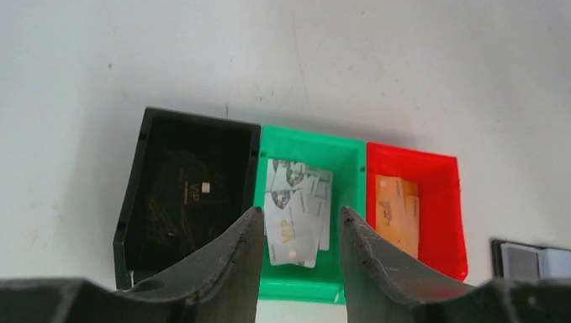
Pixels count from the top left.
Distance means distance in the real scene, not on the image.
pixel 402,215 to pixel 123,3 straight line:
47.4 centimeters.
depth to pixel 123,3:
50.8 centimeters.
pixel 402,215 depth from viewpoint:
46.8 centimeters.
camera range to pixel 319,38:
55.4 centimeters.
distance camera to pixel 535,241:
50.4 centimeters.
